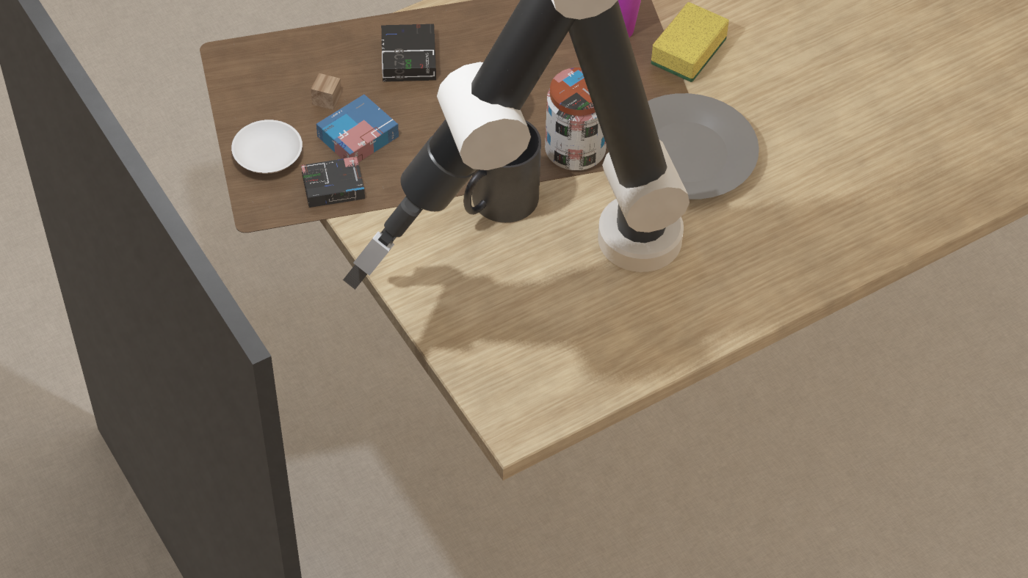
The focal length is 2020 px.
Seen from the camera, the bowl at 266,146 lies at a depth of 269 cm.
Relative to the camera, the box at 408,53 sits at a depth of 277 cm.
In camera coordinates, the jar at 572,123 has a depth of 260 cm.
